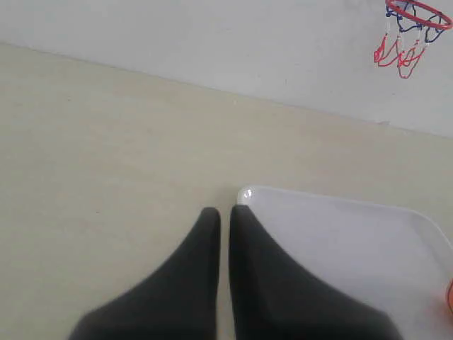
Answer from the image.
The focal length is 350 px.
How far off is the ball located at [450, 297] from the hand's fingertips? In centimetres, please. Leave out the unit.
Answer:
33.8
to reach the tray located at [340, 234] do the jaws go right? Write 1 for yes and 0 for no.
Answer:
1
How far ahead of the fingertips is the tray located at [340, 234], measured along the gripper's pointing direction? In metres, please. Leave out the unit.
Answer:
0.249
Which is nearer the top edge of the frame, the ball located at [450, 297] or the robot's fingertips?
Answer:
the robot's fingertips
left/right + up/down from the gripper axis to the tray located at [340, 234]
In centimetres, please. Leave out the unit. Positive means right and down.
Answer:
[13.3, 15.9]
